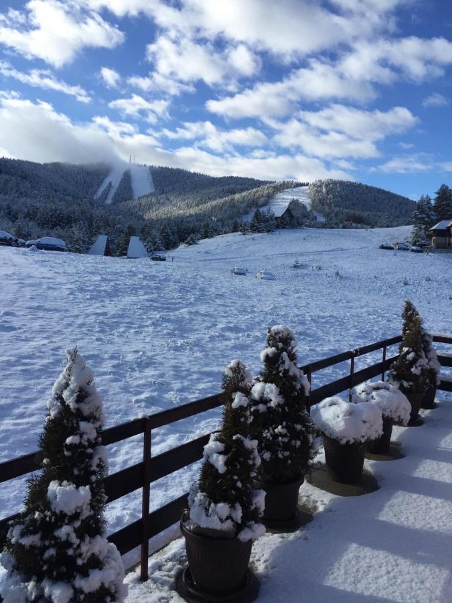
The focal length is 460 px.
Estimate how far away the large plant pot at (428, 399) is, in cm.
746.1
